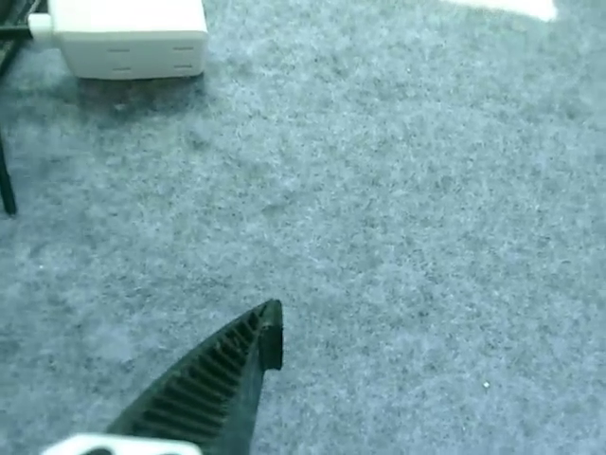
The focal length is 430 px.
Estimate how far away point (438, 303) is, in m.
0.16
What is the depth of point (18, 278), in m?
0.14
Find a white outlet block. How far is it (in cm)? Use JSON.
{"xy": [128, 38], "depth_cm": 14.9}
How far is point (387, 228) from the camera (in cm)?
16.7
